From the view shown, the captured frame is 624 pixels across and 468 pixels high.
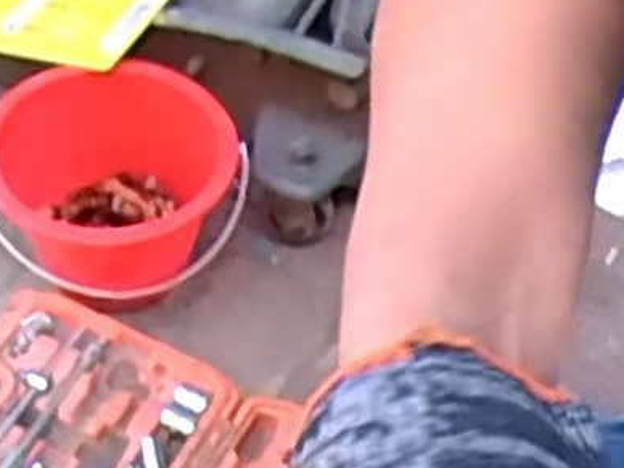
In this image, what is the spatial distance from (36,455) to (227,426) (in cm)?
13.0

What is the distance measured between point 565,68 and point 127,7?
2.099ft

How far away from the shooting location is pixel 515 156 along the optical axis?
30.5 cm

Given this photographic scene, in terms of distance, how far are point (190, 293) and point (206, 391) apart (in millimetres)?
95

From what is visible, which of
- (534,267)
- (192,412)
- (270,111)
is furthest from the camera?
(270,111)

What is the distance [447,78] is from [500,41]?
0.017 metres

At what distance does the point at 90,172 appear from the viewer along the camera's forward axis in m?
0.888

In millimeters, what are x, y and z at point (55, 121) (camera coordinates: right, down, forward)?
(-187, -82, 864)

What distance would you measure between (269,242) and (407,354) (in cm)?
68.6

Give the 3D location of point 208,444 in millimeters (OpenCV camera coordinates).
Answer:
(-70, 142, 789)

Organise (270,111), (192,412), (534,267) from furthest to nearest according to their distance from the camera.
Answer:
1. (270,111)
2. (192,412)
3. (534,267)

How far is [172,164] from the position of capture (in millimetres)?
901

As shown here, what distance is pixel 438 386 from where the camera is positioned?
22.1 cm

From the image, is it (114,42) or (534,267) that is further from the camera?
(114,42)

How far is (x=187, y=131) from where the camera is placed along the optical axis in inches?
35.27

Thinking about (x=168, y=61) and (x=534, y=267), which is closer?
(x=534, y=267)

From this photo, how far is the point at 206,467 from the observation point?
781mm

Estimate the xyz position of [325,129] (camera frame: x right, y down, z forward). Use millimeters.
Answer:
(10, -77, 895)

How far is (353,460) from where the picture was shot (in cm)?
21.8

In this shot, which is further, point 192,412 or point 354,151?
point 354,151

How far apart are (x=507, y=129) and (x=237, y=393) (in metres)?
0.540

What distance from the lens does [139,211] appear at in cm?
90.3

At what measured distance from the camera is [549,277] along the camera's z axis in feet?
0.920
